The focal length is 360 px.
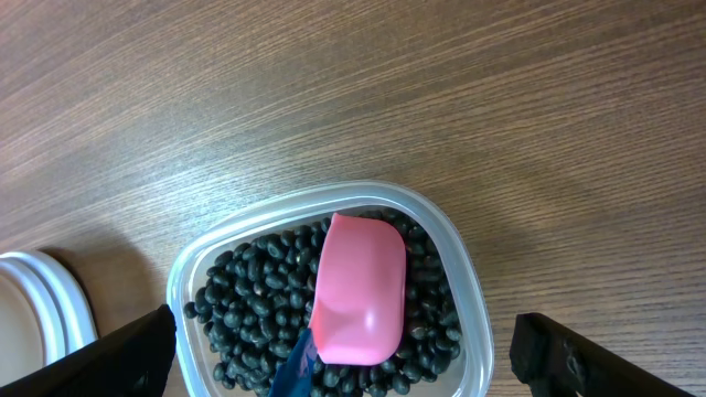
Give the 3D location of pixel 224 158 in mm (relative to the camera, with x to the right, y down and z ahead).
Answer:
(-94, -30, 270)

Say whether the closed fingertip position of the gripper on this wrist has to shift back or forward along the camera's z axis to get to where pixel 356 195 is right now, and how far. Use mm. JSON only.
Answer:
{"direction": "forward", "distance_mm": 64}

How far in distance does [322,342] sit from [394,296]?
38 millimetres

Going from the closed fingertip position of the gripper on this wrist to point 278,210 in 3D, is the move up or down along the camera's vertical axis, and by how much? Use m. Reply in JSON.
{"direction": "up", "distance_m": 0.028}

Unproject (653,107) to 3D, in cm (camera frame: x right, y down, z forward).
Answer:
(15.3, -4.5, 17.8)

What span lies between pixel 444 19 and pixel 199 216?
8.80 inches

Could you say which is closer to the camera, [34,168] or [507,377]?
[507,377]

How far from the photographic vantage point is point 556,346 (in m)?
0.08

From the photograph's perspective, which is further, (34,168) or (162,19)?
(34,168)

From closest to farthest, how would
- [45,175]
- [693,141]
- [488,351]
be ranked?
[488,351]
[693,141]
[45,175]

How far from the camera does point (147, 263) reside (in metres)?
0.30

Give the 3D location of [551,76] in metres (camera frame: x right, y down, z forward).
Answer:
(0.110, -0.066, 0.193)

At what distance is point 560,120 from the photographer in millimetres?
192

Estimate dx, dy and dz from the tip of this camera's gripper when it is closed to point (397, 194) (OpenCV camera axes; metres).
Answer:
(0.021, -0.036, 0.059)

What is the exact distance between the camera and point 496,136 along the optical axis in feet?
0.67

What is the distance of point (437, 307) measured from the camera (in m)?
0.18

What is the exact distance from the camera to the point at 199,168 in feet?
0.92

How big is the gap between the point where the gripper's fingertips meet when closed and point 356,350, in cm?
7.1

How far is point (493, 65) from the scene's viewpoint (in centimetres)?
20.3

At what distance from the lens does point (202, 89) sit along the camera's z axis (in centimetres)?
27.5

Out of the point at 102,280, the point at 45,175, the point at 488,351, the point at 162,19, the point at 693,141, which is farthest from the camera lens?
the point at 45,175

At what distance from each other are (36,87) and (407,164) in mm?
371

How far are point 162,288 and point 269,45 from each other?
214mm

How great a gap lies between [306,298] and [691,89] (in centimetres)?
21.7

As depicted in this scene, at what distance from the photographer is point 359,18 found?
0.23m

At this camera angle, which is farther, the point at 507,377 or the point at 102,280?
the point at 102,280

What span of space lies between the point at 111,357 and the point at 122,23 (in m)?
0.33
